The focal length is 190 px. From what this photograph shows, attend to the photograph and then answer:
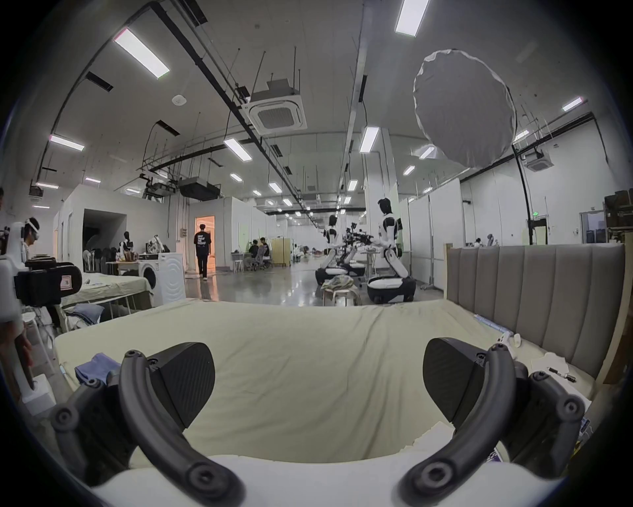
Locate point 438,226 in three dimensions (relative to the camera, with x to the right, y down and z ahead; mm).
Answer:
(2119, -470, 2806)

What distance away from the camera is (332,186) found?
893.4 cm

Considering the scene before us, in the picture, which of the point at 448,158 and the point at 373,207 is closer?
the point at 448,158

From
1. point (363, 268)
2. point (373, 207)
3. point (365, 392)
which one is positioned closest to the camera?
point (365, 392)

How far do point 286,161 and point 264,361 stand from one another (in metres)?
8.94

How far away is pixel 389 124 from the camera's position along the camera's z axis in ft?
17.59

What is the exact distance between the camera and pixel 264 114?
2663 millimetres

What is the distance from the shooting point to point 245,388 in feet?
1.25

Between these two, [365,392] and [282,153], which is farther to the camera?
[282,153]

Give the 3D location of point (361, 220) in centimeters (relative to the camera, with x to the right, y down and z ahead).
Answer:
(203.5, -149.1, 825.6)

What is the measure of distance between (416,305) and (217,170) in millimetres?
9781

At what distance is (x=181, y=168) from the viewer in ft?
19.87

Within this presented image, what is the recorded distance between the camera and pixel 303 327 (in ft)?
2.72

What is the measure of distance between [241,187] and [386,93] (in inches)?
296.19

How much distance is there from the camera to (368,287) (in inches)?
103.11

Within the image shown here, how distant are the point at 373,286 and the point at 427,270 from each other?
1.60 meters

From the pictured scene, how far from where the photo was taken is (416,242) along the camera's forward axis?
3.74m

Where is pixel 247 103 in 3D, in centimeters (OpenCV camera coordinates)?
(-114.9, -247.5, 231.6)

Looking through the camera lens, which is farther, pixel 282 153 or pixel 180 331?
pixel 282 153

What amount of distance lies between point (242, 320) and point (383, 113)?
676.4cm

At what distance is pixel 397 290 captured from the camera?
2.39 metres

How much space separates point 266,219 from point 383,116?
21.317ft

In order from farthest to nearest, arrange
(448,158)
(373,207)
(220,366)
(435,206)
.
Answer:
(373,207) → (435,206) → (448,158) → (220,366)
